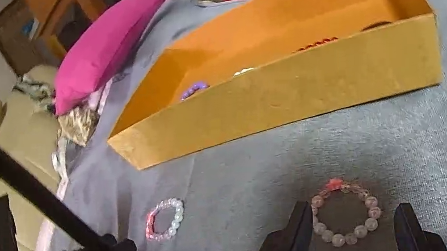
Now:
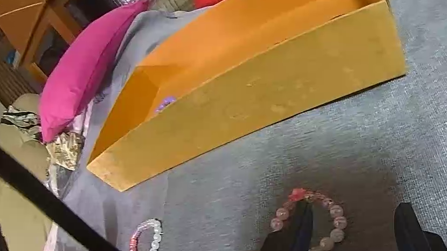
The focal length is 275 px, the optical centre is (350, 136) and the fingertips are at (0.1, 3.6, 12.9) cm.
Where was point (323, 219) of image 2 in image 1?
[357, 209]
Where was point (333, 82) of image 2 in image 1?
[373, 84]
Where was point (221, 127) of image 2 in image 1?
[255, 116]
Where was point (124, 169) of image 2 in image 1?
[147, 147]
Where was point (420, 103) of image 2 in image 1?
out of view
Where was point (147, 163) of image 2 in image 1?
[174, 143]
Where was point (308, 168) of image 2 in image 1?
[344, 161]
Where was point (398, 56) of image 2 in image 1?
[437, 67]
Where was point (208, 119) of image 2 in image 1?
[242, 107]
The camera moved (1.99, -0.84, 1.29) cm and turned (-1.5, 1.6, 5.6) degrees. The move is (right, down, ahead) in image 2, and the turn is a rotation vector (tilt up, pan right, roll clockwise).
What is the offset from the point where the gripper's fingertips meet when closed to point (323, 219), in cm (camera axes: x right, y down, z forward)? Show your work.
Match in image 1: (357, 209)
Lens distortion: small
Without the rotation = (357, 209) rotated by (1.5, -1.6, -5.6) degrees = (356, 201)
Parallax in x = 356 - 323 = 33 px
Pixels from centre = 356 - 350 = 6 px
Depth = (focal length * move right - pixels from centre * move ahead) / parallax = (275 * 1.99 - 6 * 1.29) / 33 = (547.25 - 7.74) / 33 = 539.51 / 33 = 16.3 cm
Right of the camera ≈ -1.7 cm
Down from the camera ≈ 5.1 cm
From the fingertips = (right, down, depth) - fingertips = (-1.7, 5.1, 16.3) - (0.1, 3.6, 12.9) = (-1.8, 1.5, 3.4) cm
Between the fingers? no
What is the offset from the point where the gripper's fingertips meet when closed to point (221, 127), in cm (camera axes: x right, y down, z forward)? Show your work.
Match in image 1: (255, 116)
Lens distortion: too large to triangulate
Depth ≈ 20.2 cm
Right of the camera ≈ -10.4 cm
Down from the camera ≈ -0.7 cm
From the fingertips = (right, down, depth) - fingertips = (-10.4, -0.7, 20.2) - (0.1, 3.6, 12.9) = (-10.5, -4.3, 7.3) cm
Between the fingers? no
